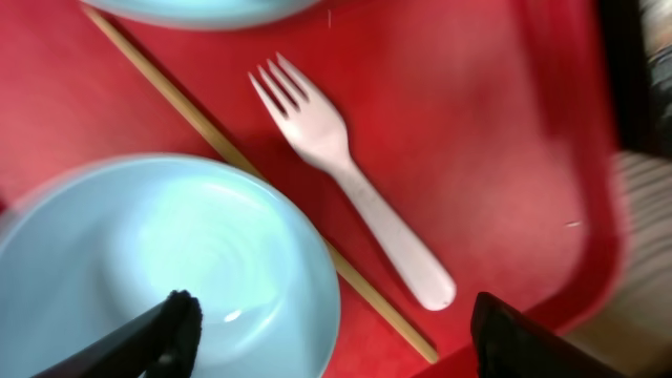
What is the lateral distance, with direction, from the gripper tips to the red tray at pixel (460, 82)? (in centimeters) Right by 6.6 cm
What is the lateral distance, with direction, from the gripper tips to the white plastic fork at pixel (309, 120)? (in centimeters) Left by 1.2 cm
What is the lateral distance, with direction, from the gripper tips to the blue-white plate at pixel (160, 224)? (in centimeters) Left by 8.1 cm
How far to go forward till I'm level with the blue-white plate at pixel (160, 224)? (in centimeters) Roughly 6.3 cm
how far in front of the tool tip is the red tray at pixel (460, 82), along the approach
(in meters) Roughly 0.116 m
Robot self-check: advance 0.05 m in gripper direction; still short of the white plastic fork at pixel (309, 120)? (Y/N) Y
